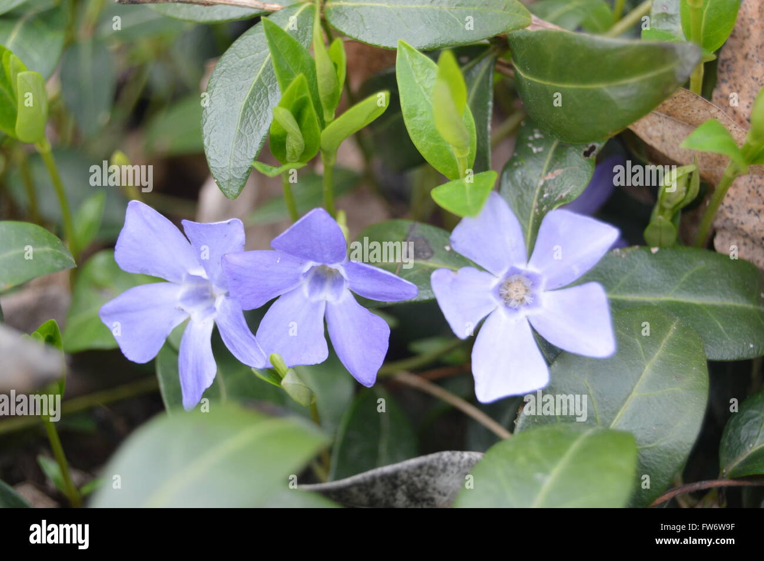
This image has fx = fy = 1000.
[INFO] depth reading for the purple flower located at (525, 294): 14.3 cm
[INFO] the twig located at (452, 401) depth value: 17.2 cm
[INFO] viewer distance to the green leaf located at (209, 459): 11.2 cm
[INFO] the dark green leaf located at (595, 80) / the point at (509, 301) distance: 3.3 cm
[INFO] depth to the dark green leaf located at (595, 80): 13.7 cm
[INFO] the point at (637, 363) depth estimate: 14.0 cm
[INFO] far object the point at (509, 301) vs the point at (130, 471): The point at (509, 301)
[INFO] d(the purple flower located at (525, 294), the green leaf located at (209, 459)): 5.4 cm
